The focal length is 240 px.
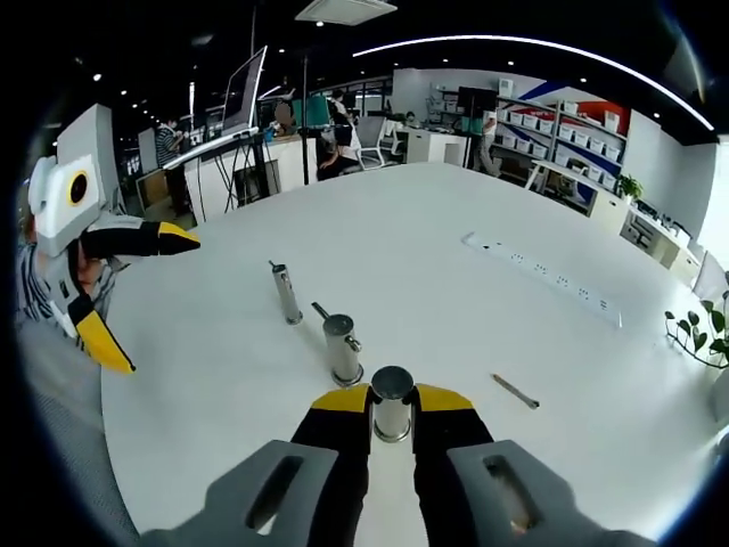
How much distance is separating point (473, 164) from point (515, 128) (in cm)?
132.8

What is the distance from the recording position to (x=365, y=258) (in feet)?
1.046

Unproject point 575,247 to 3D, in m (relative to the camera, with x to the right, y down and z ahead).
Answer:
(0.424, -0.068, 0.391)

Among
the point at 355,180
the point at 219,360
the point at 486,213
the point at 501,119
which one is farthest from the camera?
the point at 501,119

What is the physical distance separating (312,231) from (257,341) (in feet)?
0.726

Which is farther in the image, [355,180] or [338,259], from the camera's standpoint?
[355,180]

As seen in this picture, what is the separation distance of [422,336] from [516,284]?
16.4 cm

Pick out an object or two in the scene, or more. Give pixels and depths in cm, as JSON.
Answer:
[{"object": "loose cotter pin", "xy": [515, 390], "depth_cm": 16.9}]

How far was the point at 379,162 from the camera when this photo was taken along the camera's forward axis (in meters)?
2.408

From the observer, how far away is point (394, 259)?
319mm

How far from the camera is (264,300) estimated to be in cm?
24.8

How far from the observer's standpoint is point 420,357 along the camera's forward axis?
200 mm

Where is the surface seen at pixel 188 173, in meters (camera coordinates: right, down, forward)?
(-1.457, -0.805, 1.268)

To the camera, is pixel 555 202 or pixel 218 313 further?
pixel 555 202

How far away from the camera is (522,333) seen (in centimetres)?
21.9

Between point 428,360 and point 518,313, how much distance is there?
0.129 m

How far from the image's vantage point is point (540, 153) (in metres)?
3.527

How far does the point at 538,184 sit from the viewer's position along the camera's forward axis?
11.364ft
